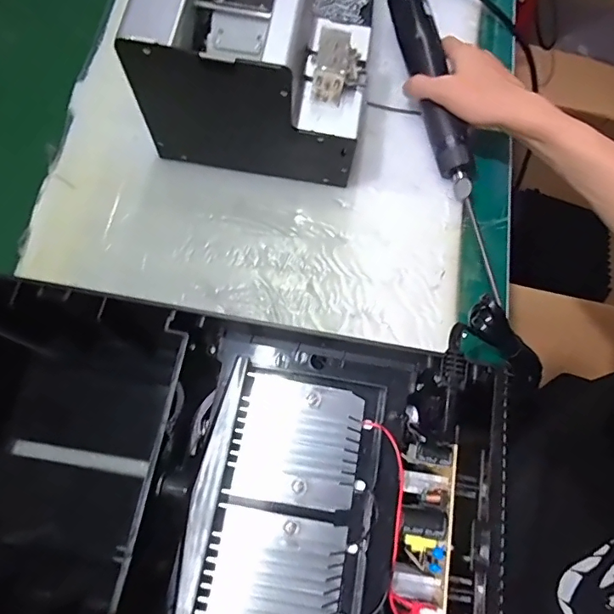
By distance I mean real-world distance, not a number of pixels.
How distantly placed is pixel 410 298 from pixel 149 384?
23.2cm

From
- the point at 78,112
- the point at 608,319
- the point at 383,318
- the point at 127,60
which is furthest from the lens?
the point at 608,319

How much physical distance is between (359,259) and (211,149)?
0.169 m

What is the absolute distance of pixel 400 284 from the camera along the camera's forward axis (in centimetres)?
43.1

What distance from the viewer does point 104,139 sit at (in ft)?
1.491

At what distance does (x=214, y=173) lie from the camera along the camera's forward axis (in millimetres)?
455

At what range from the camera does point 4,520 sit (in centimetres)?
35.7

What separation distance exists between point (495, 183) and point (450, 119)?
0.279 feet

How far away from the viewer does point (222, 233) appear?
436 mm

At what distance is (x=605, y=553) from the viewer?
29.4 cm

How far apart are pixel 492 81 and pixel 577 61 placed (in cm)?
73.5

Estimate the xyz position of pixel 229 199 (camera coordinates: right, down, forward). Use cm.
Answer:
(-7.2, -10.1, 44.6)

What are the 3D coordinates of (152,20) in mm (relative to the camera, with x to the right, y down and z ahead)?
(-106, -197, 327)

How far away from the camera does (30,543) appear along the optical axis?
353 mm

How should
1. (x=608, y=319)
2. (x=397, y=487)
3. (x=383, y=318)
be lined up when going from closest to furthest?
(x=397, y=487), (x=383, y=318), (x=608, y=319)

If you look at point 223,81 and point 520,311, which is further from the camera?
point 520,311

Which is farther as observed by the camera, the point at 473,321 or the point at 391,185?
the point at 391,185

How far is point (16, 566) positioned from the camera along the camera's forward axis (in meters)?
0.339

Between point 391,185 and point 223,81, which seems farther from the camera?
point 391,185

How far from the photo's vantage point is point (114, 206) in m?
0.442

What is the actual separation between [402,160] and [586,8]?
4.517 feet

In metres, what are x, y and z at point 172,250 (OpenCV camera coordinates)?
(-0.120, -0.051, 0.432)

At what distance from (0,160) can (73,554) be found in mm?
378
